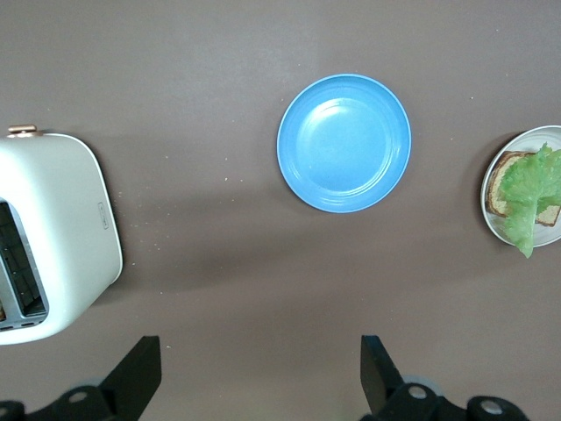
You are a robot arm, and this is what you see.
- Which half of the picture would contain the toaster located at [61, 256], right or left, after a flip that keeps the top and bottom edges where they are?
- Right.
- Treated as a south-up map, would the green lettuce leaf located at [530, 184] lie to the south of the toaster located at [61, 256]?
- Yes.
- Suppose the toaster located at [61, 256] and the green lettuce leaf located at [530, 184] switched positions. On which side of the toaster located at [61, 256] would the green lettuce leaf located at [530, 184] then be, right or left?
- Left.
